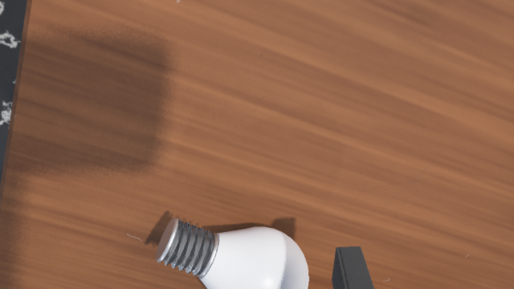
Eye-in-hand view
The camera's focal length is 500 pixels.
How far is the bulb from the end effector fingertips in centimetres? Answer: 3.1 cm
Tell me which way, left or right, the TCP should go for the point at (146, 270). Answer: Left
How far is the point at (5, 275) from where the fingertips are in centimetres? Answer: 10.1 cm
